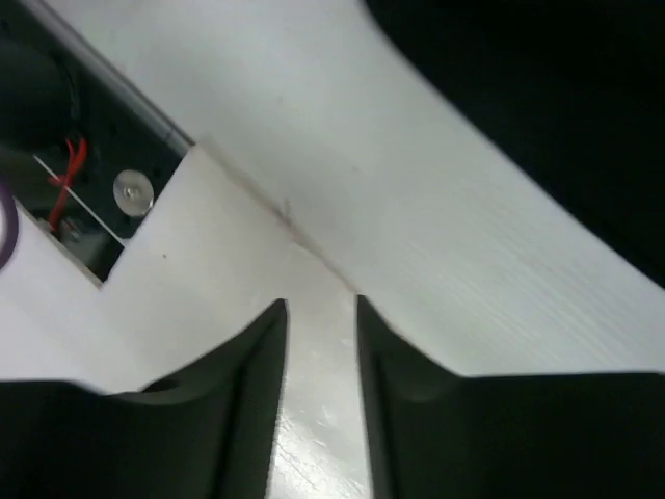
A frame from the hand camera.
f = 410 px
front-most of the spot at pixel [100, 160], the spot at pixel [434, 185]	the spot at pixel [434, 185]
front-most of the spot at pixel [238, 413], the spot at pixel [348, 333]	the spot at pixel [238, 413]
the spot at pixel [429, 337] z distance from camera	232 millimetres
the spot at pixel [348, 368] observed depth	244 millimetres
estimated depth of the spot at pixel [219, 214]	243 millimetres
